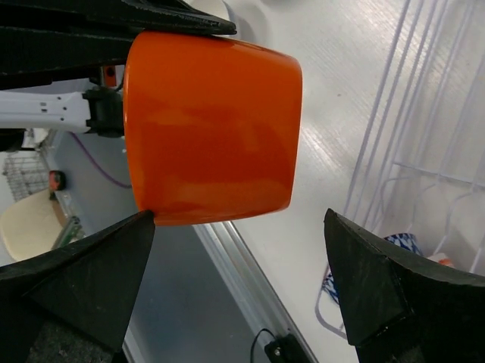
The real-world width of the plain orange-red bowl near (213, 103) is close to 7.9 cm.
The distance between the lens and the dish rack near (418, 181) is 36.5 cm.
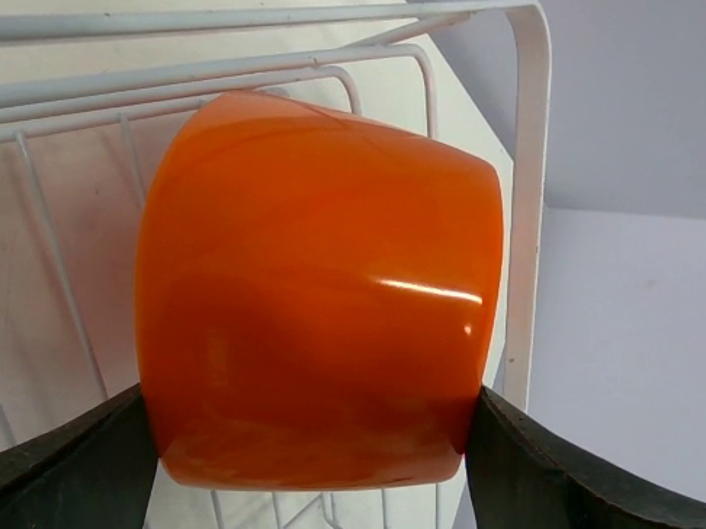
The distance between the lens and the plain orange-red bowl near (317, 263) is 10.8 cm.
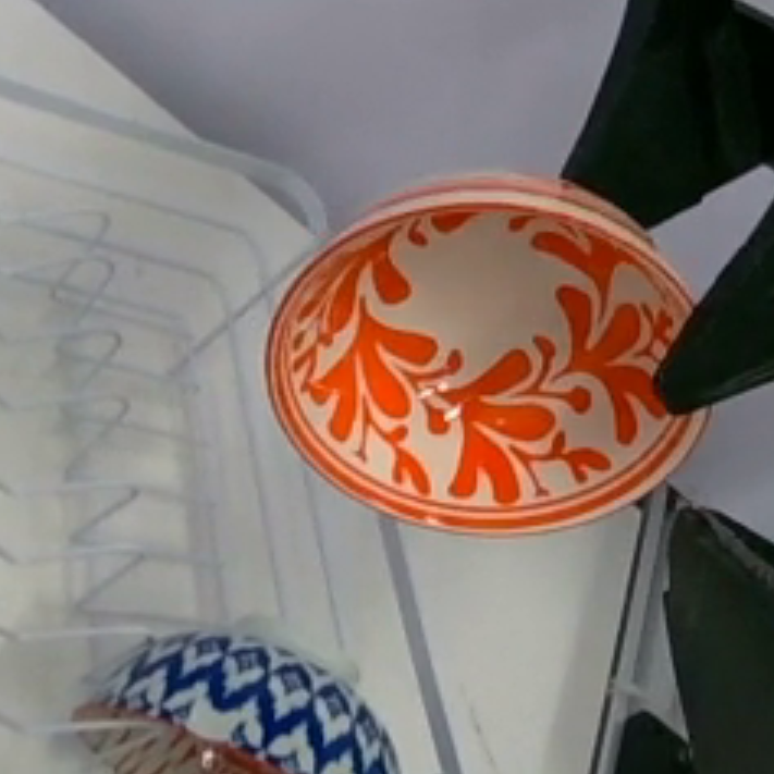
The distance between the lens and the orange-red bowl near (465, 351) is 33.5 cm.
